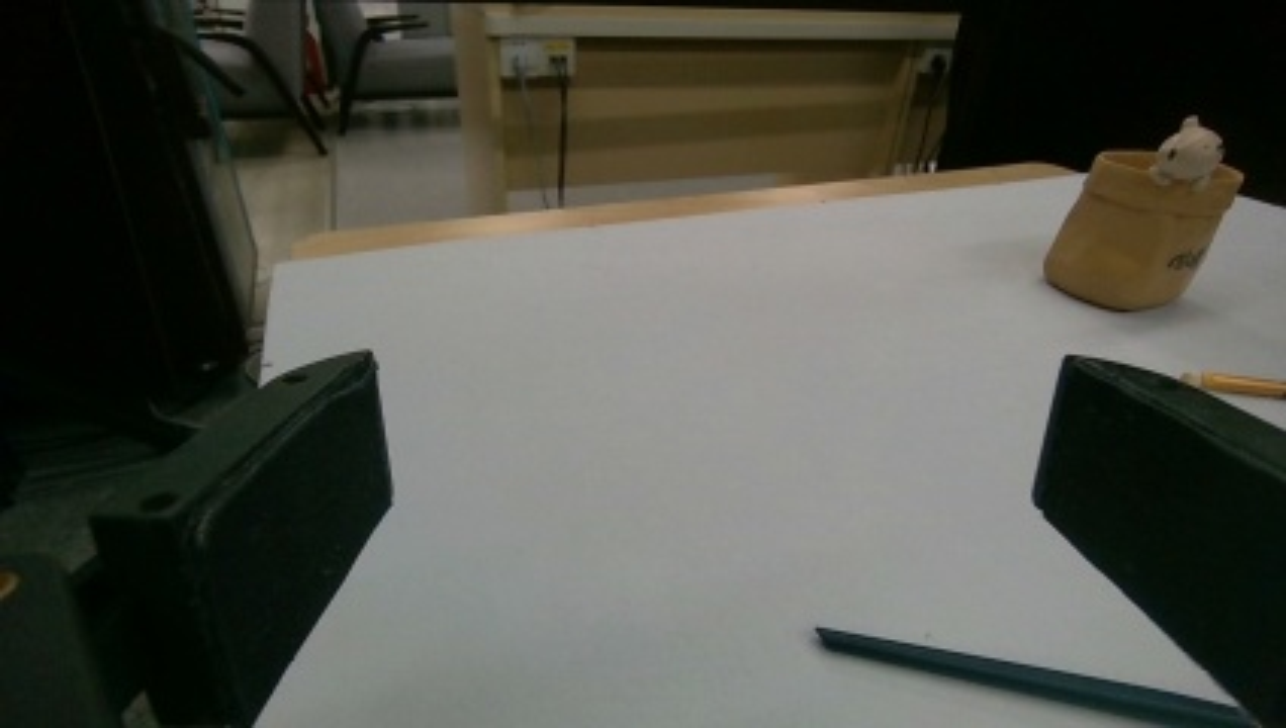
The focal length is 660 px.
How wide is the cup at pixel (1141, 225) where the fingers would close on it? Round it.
Maybe 8cm.
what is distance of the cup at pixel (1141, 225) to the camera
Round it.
36cm, roughly.
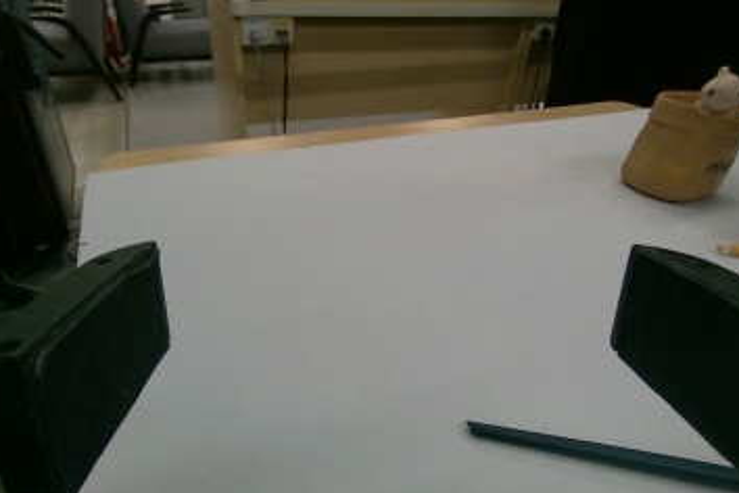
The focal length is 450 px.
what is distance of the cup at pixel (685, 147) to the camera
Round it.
36cm, roughly.
